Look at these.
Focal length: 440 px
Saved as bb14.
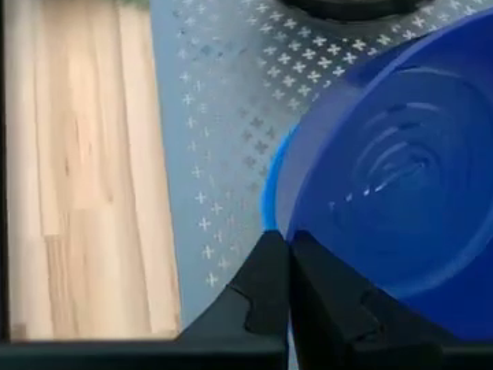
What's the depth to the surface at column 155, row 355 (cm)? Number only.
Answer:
3
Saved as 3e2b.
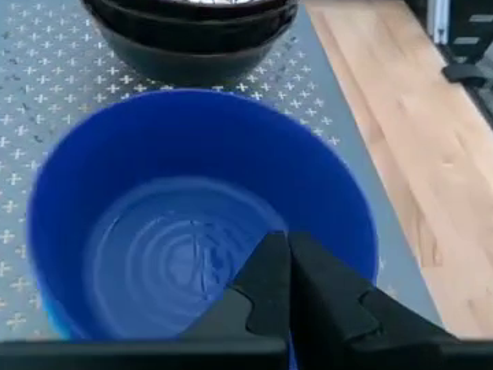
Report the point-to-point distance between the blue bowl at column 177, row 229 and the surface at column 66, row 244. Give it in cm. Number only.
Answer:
5
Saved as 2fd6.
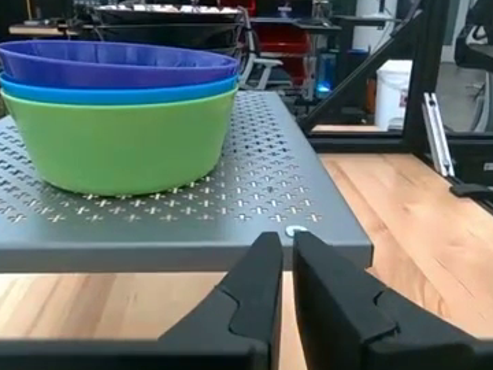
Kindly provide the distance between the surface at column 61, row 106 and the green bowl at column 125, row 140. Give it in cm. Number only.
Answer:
3
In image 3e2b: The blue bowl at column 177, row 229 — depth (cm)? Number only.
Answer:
19
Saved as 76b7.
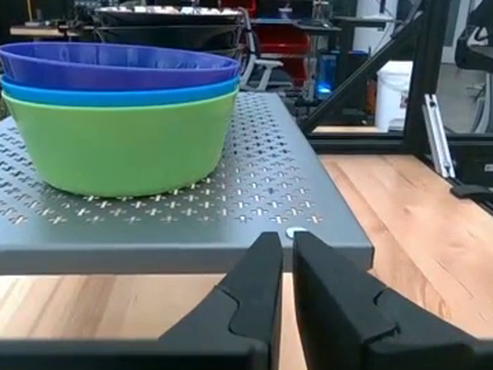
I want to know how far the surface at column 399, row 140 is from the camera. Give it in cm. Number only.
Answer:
82
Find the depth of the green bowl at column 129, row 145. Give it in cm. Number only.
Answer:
19
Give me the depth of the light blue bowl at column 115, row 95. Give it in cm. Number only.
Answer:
18
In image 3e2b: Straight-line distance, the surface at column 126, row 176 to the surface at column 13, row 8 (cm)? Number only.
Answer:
19
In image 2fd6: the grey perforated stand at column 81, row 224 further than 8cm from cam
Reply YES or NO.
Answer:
YES
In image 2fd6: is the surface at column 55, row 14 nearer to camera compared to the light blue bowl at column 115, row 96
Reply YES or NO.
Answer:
NO
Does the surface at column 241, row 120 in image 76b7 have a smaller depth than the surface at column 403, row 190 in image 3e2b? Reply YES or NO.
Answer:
YES
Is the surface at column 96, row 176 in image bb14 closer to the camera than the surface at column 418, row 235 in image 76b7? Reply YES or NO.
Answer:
YES
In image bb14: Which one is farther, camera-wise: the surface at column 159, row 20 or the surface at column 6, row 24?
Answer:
surface at column 6, row 24
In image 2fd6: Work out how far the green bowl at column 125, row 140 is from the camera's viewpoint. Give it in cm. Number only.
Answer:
19
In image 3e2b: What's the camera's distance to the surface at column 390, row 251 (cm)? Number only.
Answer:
23
